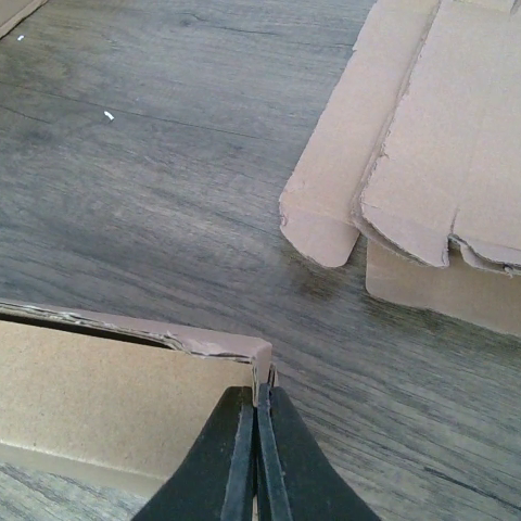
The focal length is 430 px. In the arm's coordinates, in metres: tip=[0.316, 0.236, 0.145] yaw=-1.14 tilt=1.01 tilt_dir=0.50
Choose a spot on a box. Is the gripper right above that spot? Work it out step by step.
Box: at (98, 398)
Where the gripper would land: (253, 413)
Error right in the picture ≈ -0.038 m
Error up in the picture ≈ 0.004 m
Picture right, in the arm's axes = (cos(yaw), sin(yaw)) = (cos(-1.14), sin(-1.14)) = (0.418, -0.909)
Picture up, in the arm's axes = (-sin(yaw), cos(yaw)) = (0.909, 0.418)
Move = error right × picture right + error up × picture up = -0.038 × (0.418, -0.909) + 0.004 × (0.909, 0.418) = (-0.012, 0.036) m
New position = tip + move = (0.316, 0.236) + (-0.012, 0.036) = (0.304, 0.272) m
Length of the move = √((-0.012)² + 0.036²) = 0.038 m
Lined up (within 0.02 m)? 0.038 ≥ 0.02, so no
